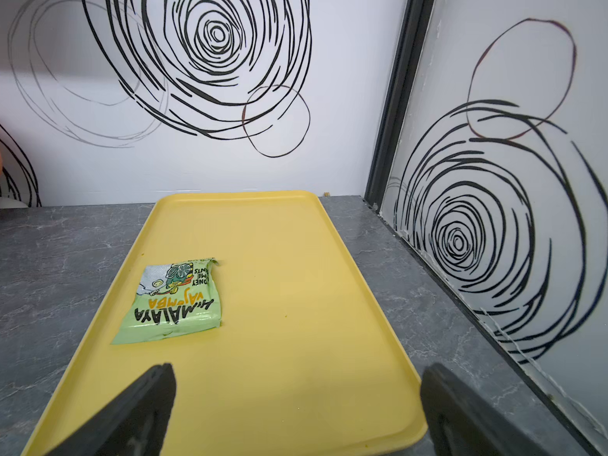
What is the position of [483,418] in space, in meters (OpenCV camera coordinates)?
(0.047, 0.046, 0.069)

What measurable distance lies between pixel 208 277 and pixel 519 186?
1.180 ft

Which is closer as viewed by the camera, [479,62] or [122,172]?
[479,62]

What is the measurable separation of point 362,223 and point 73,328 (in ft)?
1.252

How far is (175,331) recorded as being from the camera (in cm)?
23.7

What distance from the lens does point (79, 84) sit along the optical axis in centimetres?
38.2

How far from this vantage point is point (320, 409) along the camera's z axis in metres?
0.195

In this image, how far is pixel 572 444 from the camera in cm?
19.8

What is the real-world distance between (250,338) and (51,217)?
37.2cm

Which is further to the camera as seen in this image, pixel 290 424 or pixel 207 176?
pixel 207 176

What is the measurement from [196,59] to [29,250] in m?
0.336

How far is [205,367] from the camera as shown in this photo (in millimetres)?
215

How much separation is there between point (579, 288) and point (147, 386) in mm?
349

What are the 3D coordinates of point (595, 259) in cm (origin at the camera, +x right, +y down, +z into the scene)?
(25.9, 2.6, 23.7)

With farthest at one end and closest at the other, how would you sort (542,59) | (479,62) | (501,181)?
1. (479,62)
2. (501,181)
3. (542,59)

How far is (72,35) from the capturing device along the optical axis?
35.7cm

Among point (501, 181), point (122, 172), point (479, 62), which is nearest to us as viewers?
point (501, 181)

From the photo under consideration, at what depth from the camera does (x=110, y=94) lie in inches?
15.61

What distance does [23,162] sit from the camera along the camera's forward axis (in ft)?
1.331

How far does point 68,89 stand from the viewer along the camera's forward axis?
1.250 feet

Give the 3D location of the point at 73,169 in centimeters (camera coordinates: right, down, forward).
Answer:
(-38.6, -9.1, 42.5)

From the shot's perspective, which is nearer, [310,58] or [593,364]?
[593,364]

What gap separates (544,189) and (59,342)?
486 mm
